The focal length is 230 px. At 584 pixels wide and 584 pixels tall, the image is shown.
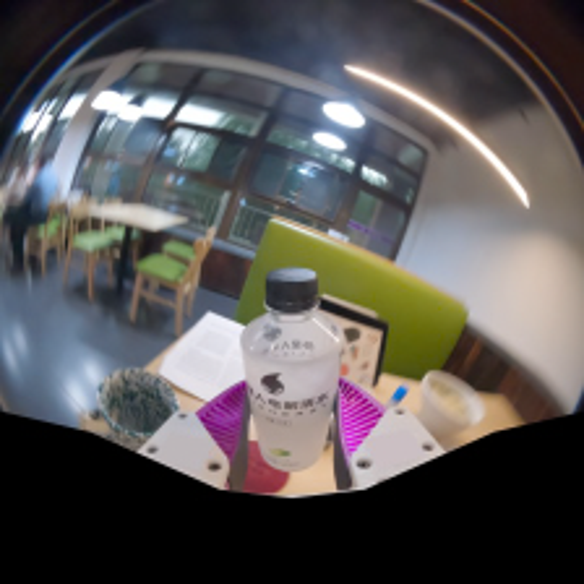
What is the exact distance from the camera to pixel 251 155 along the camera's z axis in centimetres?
250.8

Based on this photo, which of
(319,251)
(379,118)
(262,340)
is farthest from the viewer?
(379,118)

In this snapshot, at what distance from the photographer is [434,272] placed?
1987 mm

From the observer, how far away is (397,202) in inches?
108.10

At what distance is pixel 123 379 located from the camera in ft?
0.592

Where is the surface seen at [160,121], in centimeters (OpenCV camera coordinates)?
(-182.5, -232.4, 199.4)

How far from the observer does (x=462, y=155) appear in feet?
5.403

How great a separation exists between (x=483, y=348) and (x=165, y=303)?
7.809ft

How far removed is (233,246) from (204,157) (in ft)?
4.209

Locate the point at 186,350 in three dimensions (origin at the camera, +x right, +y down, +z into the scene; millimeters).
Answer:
(-203, 114, 389)

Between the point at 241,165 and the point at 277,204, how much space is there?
2.357ft

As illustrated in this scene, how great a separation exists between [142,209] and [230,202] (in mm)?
1134

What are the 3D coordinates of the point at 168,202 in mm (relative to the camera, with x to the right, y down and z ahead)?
(-1657, -1173, 2517)

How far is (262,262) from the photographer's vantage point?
1.098 m

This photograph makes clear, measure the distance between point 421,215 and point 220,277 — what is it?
265.8cm

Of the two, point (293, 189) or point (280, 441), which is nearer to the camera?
point (280, 441)

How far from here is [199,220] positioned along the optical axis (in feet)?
8.786

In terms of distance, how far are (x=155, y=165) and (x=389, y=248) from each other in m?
3.443

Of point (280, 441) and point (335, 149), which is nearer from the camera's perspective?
point (280, 441)

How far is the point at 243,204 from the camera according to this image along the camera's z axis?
2.697 meters

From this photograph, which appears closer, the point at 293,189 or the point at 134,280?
the point at 134,280

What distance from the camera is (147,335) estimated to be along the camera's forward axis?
1423mm

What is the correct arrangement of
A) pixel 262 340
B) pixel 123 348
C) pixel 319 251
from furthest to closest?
pixel 123 348, pixel 319 251, pixel 262 340
